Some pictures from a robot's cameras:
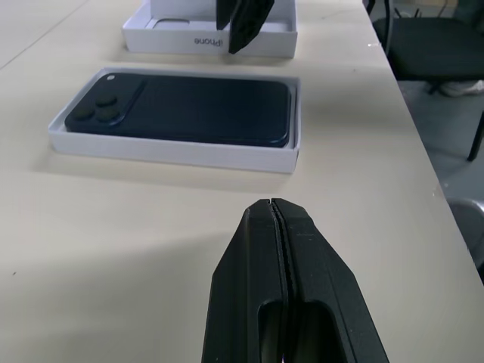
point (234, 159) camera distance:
7.5 inches
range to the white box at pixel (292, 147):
7.6 inches
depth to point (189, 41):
11.2 inches
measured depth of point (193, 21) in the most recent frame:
13.4 inches
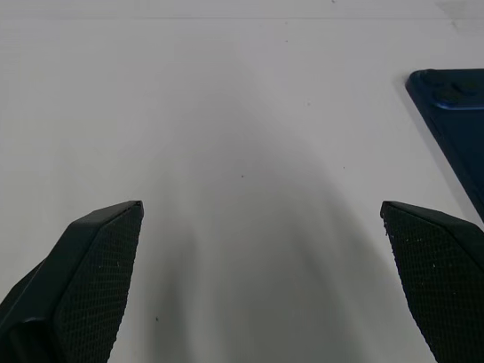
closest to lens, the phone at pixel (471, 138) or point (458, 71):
the phone at pixel (471, 138)
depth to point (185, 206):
6.3 inches
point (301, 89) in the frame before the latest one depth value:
9.1 inches
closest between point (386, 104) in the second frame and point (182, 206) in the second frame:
point (182, 206) in the second frame
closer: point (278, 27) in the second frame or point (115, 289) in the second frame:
point (115, 289) in the second frame
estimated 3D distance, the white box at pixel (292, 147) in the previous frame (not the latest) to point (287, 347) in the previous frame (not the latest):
5.7 inches
